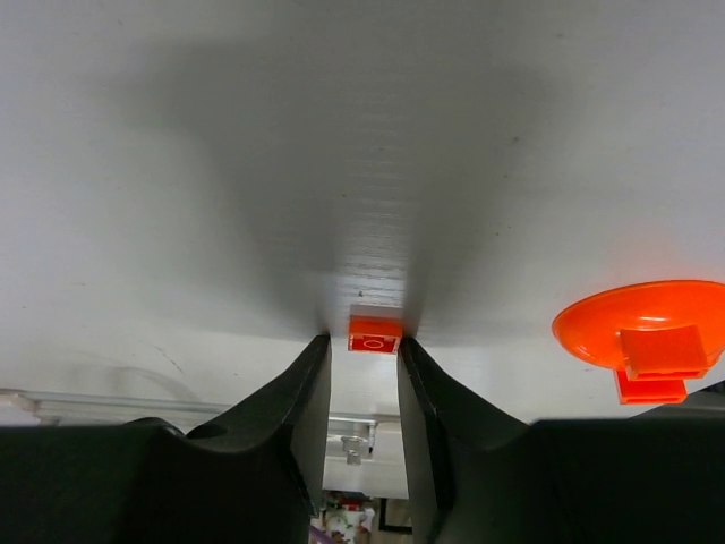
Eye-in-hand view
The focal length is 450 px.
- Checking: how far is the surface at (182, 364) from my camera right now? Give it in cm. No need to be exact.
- 19 cm
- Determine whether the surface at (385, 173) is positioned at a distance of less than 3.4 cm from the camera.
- no
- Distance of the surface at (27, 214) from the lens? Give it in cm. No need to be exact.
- 9 cm
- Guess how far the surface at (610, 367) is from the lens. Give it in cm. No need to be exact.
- 13 cm
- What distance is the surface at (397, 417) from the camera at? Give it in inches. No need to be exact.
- 10 in
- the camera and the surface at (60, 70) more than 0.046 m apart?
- yes
